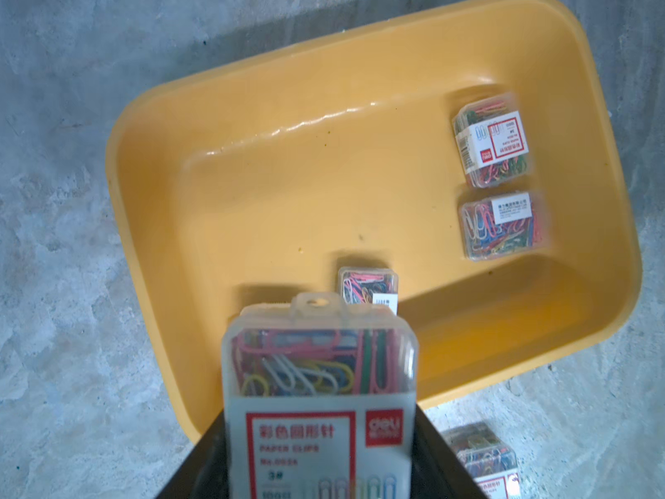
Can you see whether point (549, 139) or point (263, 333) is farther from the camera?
Probably point (549, 139).
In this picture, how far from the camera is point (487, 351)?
Roughly 23.5 cm.
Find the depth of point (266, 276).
Estimated at 25.5 cm.
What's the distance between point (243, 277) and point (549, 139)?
Somewhere around 30.3 cm.
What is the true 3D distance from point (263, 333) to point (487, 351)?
It's about 22.4 cm.
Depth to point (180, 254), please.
Approximately 23.3 cm.
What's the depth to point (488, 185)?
I'd say 26.3 cm.
